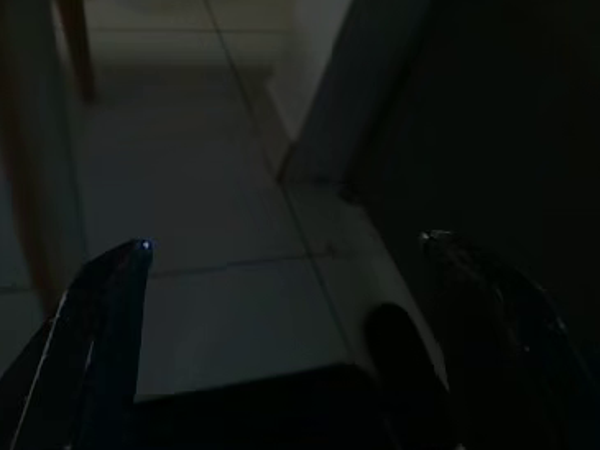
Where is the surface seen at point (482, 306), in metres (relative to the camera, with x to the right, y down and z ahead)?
(0.024, 0.010, 0.093)

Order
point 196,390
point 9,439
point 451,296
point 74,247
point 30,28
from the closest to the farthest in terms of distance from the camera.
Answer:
1. point 9,439
2. point 451,296
3. point 30,28
4. point 74,247
5. point 196,390

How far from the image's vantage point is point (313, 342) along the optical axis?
0.921 meters

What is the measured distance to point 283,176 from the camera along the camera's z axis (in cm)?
108.1

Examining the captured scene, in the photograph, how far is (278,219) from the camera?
1038 millimetres

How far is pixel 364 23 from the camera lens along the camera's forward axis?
2.865 ft

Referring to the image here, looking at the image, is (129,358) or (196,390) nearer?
(129,358)

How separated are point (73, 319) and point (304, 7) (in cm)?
92.5

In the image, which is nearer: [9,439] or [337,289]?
[9,439]

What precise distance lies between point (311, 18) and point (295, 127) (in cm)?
16.8

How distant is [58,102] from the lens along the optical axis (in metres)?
0.402

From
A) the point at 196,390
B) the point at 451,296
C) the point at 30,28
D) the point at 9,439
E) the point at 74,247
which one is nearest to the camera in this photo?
the point at 9,439

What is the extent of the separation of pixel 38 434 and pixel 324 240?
3.194 feet

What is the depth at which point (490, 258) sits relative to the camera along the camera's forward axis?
0.101m

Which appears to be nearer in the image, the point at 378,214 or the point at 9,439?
the point at 9,439

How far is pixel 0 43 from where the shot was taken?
33.7cm

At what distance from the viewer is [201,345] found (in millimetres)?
870

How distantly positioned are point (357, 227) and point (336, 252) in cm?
6.8

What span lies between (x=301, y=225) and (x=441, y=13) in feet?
1.237

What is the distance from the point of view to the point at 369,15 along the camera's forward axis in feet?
2.842

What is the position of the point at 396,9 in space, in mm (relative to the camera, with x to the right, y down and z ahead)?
(128, -286, 869)

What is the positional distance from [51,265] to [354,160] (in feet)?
2.245

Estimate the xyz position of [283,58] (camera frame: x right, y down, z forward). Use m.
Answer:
(-0.026, -0.263, 1.026)
